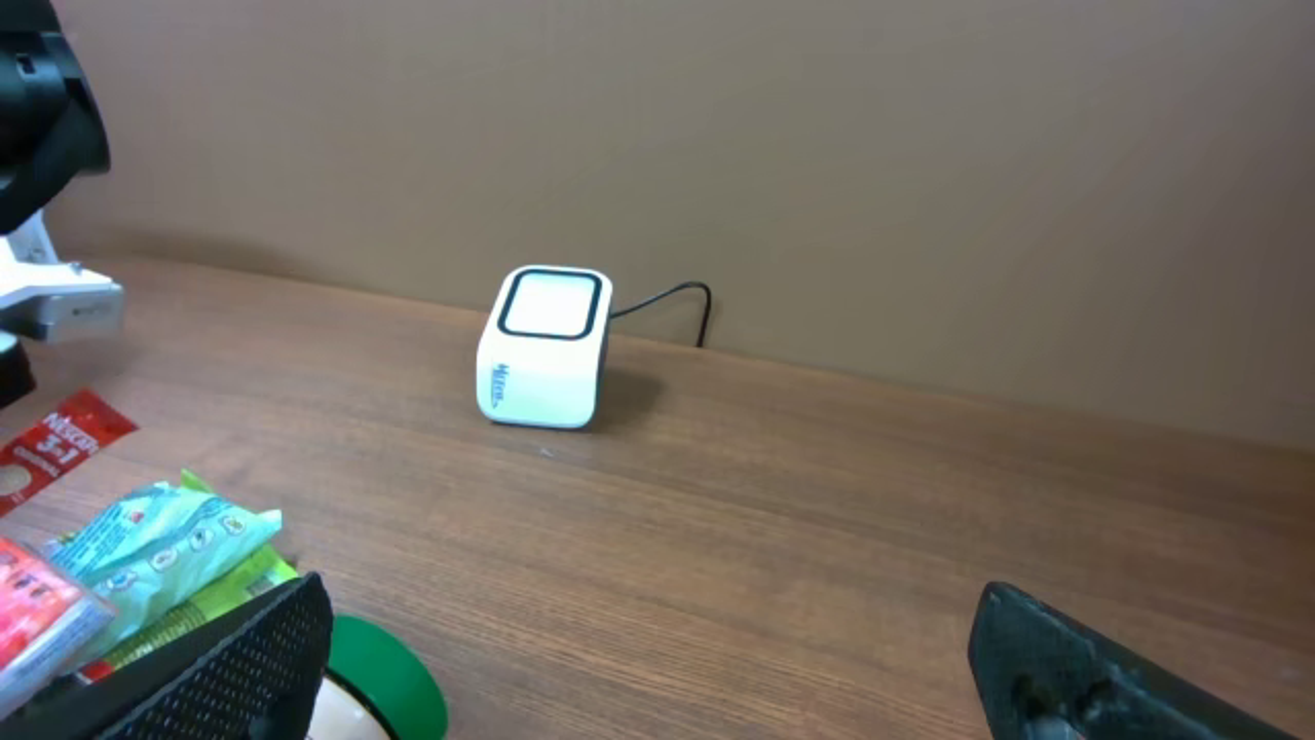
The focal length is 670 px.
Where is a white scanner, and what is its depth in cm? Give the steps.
Pixel: (541, 356)
Endpoints: (481, 339), (605, 353)
Span in the image = sqrt((605 - 481)**2 + (353 - 339)**2) = 125 px
True span ~ 9.2 cm
Distance = focal length * true span / span in the image = 670 * 9.2 / 125 = 49.3 cm
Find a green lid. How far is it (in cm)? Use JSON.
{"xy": [377, 667], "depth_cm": 22.9}
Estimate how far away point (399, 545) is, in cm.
37.5
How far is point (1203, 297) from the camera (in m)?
0.51
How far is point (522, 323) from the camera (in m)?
0.50
